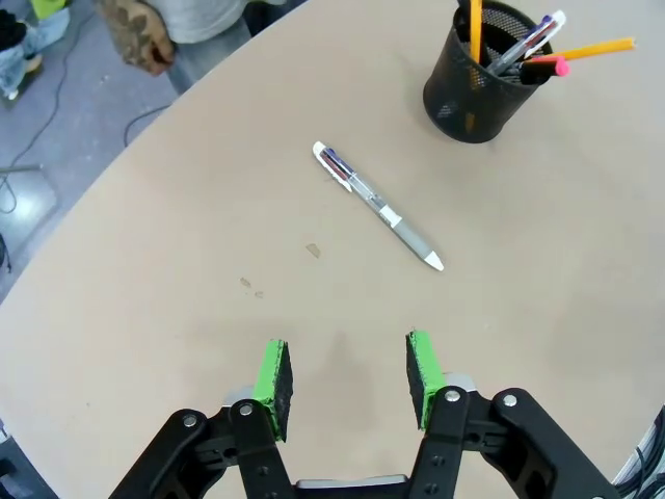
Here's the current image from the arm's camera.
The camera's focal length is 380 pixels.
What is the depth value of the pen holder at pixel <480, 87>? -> 24.1 centimetres
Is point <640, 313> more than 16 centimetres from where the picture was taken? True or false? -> true
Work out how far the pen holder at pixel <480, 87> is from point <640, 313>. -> 28.3 centimetres
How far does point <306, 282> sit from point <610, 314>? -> 29.2 centimetres
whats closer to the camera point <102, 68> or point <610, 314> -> point <610, 314>
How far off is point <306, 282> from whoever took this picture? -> 29.0 centimetres
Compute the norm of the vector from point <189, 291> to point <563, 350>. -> 32.7 centimetres
